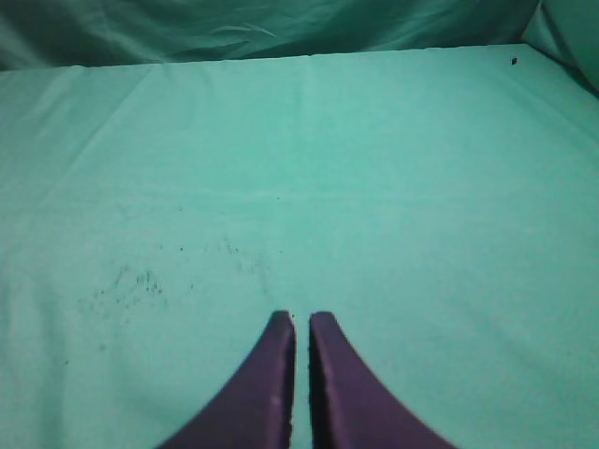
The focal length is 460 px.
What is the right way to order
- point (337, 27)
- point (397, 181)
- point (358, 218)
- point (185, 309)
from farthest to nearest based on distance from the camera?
point (337, 27) → point (397, 181) → point (358, 218) → point (185, 309)

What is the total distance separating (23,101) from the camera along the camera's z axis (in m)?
0.623

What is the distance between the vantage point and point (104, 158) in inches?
18.86

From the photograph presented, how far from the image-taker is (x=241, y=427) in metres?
0.066

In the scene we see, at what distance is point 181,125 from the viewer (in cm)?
52.5

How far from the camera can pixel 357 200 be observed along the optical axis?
0.388 meters

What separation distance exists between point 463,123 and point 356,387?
446 millimetres

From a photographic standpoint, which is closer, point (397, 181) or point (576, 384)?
point (576, 384)

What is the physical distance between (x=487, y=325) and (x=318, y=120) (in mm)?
300

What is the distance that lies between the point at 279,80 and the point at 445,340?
42.9 centimetres

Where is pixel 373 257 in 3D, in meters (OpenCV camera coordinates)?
(0.052, 0.036, 0.332)

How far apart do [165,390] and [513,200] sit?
293 mm

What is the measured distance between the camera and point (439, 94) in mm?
540

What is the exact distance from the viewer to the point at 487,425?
0.232m

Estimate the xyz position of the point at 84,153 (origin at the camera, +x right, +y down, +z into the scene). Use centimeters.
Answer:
(-22.9, -5.8, 49.0)

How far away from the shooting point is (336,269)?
0.326 metres

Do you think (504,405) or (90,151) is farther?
(90,151)

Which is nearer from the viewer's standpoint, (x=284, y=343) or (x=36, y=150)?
(x=284, y=343)

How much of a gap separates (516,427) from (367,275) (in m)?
0.124

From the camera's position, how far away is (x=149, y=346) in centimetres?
28.6

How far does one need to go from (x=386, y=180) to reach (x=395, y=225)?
6.4 centimetres

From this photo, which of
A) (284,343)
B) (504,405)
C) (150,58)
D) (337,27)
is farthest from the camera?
(150,58)

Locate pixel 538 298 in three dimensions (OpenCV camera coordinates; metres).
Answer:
(0.150, 0.057, 0.293)
